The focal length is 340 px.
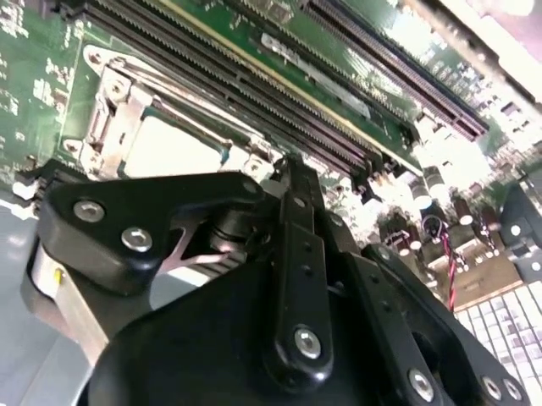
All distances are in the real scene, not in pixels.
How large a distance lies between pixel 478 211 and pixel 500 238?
1.8cm

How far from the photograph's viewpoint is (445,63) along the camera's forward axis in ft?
0.415

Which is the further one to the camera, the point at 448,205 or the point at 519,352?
the point at 519,352

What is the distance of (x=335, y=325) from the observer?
0.271 ft

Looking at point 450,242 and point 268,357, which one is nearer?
point 268,357

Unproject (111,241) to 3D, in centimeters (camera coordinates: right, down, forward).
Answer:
(-3.4, 0.9, 7.1)

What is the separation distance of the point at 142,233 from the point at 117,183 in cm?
1.8

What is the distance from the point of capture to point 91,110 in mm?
157

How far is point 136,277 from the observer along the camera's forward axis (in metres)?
0.072

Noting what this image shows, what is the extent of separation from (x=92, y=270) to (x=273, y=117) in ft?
0.326

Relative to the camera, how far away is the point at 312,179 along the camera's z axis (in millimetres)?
143

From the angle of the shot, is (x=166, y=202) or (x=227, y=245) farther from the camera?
(x=227, y=245)

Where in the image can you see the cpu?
[170, 152]

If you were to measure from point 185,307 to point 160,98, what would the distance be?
10.5 cm

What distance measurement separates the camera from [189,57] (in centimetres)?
13.6

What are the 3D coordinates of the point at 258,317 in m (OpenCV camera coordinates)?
(-0.002, 0.026, 0.074)

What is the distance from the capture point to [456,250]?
0.582ft

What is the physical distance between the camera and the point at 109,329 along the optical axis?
6.6 cm
